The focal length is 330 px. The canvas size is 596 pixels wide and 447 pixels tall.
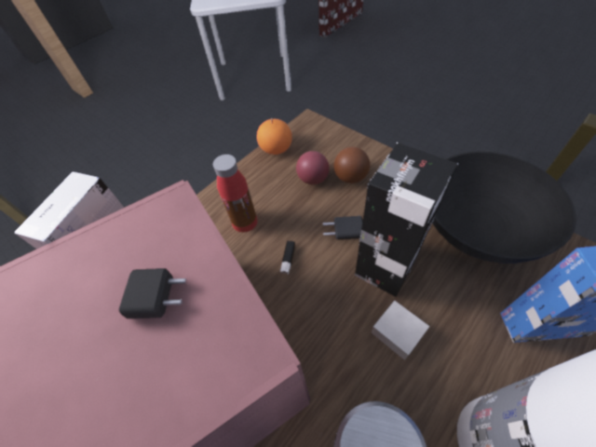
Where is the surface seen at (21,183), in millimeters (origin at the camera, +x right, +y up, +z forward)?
(-1319, 189, 1579)

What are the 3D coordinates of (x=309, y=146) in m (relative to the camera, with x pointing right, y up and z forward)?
(0.023, 0.149, 0.639)

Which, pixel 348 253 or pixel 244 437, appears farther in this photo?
pixel 348 253

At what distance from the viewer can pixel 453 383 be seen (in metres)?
0.385

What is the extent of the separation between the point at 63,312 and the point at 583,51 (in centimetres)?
264.2

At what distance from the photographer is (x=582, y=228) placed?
1.218 m

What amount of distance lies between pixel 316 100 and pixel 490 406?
1.719 metres

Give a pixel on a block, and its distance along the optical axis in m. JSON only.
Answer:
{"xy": [399, 330], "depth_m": 0.401}

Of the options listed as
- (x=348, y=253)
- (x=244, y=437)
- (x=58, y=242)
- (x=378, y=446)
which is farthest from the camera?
(x=348, y=253)

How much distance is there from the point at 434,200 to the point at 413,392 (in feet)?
0.764

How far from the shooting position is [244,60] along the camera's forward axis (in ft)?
6.886

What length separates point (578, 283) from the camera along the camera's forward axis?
0.298 meters

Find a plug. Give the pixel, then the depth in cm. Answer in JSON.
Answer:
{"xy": [288, 257], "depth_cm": 48.3}

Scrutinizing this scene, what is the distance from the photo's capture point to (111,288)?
29.0 cm

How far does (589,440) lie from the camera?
17.7 cm

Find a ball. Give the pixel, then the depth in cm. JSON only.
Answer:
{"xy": [312, 168], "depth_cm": 53.8}

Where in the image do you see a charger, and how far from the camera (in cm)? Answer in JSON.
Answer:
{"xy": [148, 293], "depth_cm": 26.4}

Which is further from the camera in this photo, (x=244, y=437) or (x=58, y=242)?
(x=58, y=242)

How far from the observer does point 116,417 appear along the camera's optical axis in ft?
0.755

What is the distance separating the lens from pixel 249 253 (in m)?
0.508

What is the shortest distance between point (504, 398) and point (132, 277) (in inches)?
12.84
